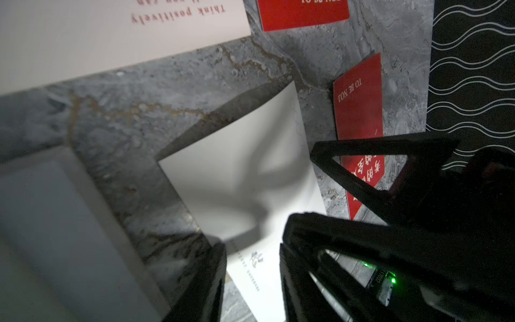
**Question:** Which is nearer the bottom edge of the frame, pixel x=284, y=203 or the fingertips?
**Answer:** The fingertips are nearer the bottom of the frame than pixel x=284, y=203.

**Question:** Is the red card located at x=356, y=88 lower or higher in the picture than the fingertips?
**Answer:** The red card located at x=356, y=88 is higher in the picture.

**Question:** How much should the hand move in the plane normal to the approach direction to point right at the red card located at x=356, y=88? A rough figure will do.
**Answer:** It's 0.10 metres to the right and 0.06 metres up.

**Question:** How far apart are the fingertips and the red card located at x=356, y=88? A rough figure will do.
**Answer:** 0.16 metres, roughly.

